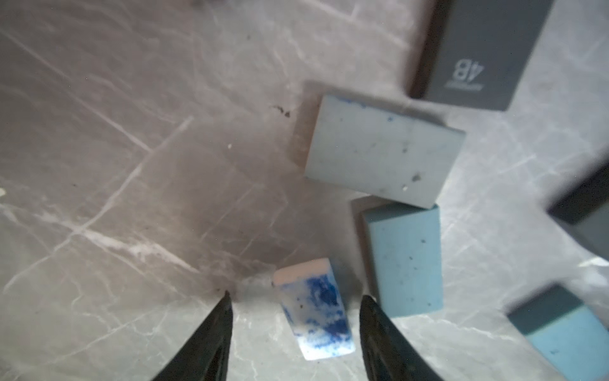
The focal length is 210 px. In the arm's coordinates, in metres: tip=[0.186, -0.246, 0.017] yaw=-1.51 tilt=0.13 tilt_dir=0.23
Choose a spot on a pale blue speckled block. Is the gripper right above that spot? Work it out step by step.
Pale blue speckled block: pixel (405, 260)
Spot straight below the gripper: (298, 307)
Offset right in the picture ≈ 0.040 m
Offset up in the picture ≈ 0.029 m
Picture right, in the arm's axes = (cos(yaw), sin(yaw)) = (cos(-1.51), sin(-1.51)) = (0.061, -0.998)
Picture up, in the arm's axes = (-sin(yaw), cos(yaw)) = (0.998, 0.061)
Move = offset right × picture right + offset up × picture up = 0.040 × (0.061, -0.998) + 0.029 × (0.998, 0.061) = (0.031, -0.038) m
Target = tip + move = (0.186, -0.246) + (0.031, -0.038) = (0.217, -0.284) m
Length of the move = √(0.031² + (-0.038)²) = 0.049 m
Lined up (within 0.02 m)? 0.049 ≥ 0.02, so no
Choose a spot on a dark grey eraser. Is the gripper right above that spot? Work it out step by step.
Dark grey eraser: pixel (478, 56)
Spot straight below the gripper: (298, 307)
Offset right in the picture ≈ 0.048 m
Offset up in the picture ≈ 0.090 m
Picture right, in the arm's axes = (cos(yaw), sin(yaw)) = (cos(-1.51), sin(-1.51)) = (0.061, -0.998)
Picture up, in the arm's axes = (-sin(yaw), cos(yaw)) = (0.998, 0.061)
Move = offset right × picture right + offset up × picture up = 0.048 × (0.061, -0.998) + 0.090 × (0.998, 0.061) = (0.093, -0.042) m
Target = tip + move = (0.186, -0.246) + (0.093, -0.042) = (0.279, -0.288) m
Length of the move = √(0.093² + (-0.042)²) = 0.102 m
Lined up (within 0.02 m)? 0.102 ≥ 0.02, so no
